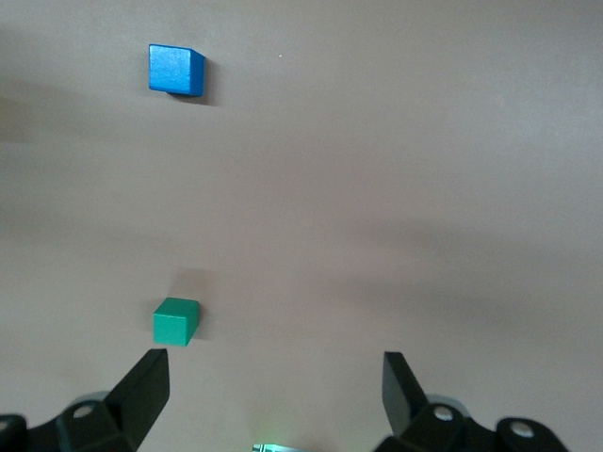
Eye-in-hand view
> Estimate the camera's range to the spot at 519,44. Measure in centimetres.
Maybe 44 centimeters.
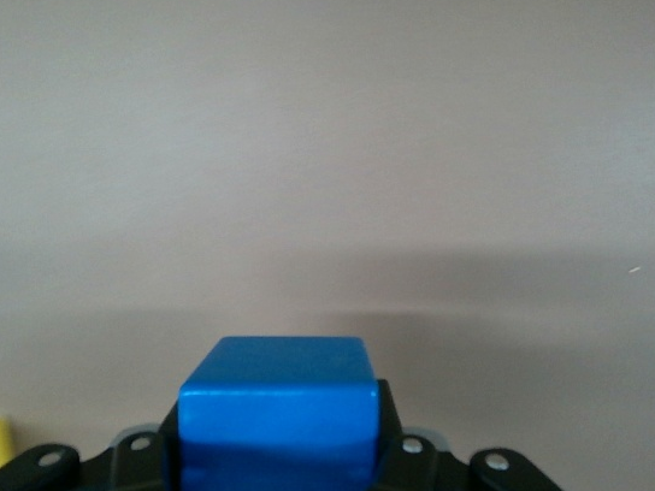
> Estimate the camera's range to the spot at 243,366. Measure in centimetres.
Maybe 13 centimeters.
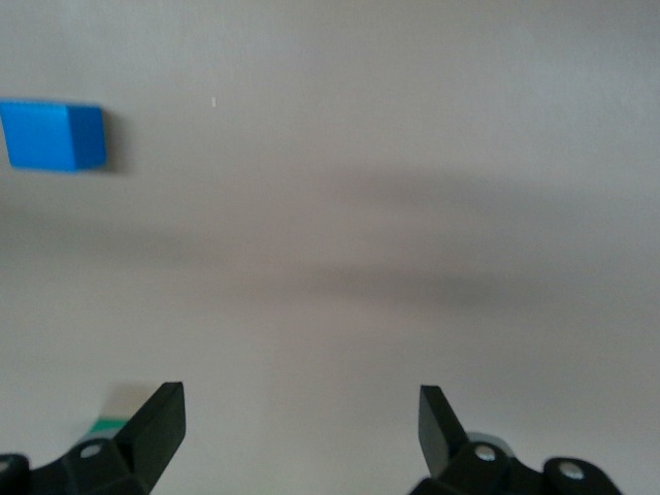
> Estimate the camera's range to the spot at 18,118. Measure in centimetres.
Maybe 29 centimeters.
